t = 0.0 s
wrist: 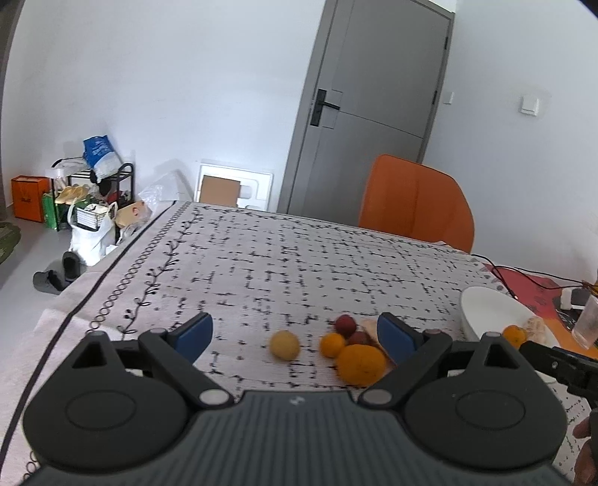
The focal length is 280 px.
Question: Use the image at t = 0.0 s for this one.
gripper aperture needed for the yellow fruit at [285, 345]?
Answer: 2.7 cm, roughly.

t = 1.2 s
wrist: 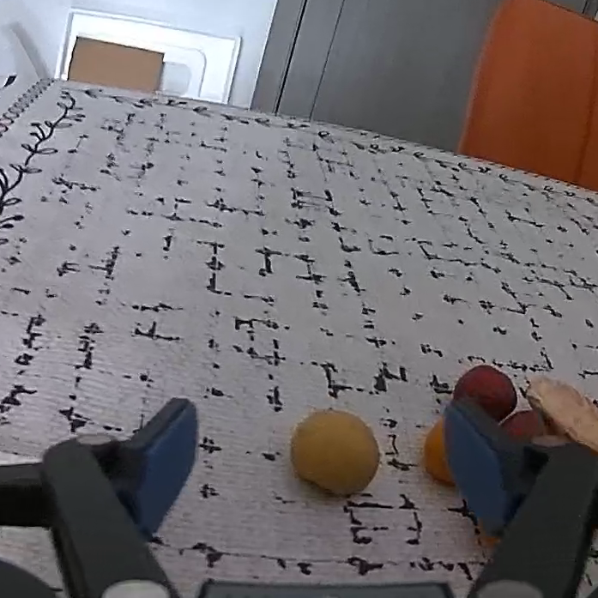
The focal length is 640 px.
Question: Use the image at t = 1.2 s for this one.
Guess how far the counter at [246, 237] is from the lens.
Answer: 31.3 cm from the camera.

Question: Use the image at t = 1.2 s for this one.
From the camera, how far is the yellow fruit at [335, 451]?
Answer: The camera is 18.7 cm from the yellow fruit at [335, 451].

